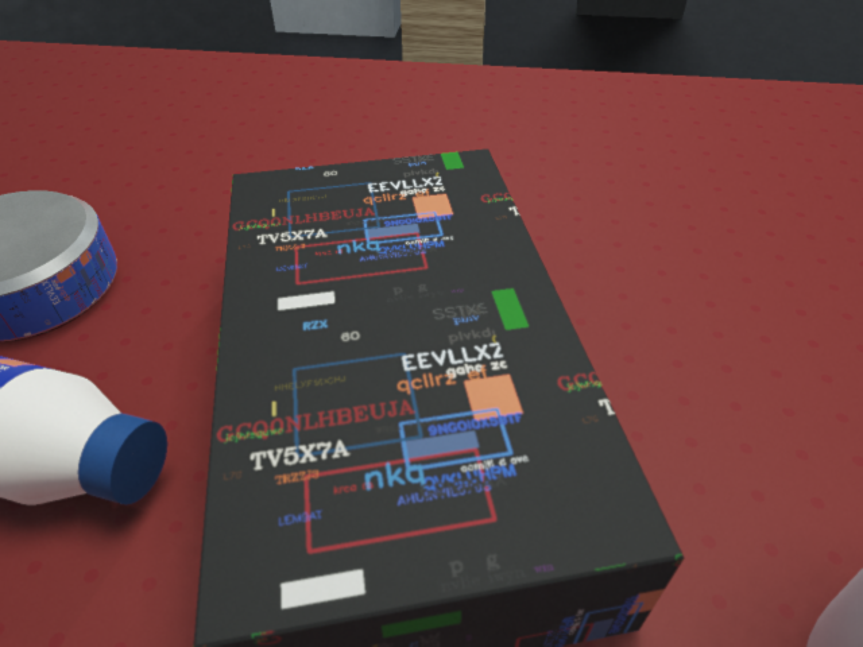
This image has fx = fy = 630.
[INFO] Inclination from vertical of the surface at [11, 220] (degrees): 90
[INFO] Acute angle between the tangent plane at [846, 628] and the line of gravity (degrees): 2
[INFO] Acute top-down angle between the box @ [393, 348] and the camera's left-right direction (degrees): 80
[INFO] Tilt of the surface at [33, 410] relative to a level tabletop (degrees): 26
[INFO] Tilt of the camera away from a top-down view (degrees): 45
